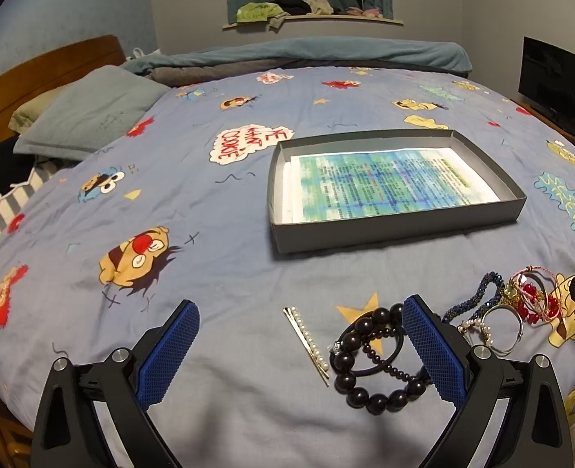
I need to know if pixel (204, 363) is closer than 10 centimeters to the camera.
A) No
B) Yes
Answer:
A
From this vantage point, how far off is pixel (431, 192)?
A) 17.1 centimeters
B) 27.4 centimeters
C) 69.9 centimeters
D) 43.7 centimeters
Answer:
B
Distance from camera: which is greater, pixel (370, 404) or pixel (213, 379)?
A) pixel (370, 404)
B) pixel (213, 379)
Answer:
B
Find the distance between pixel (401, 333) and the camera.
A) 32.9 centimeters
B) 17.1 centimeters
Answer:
B
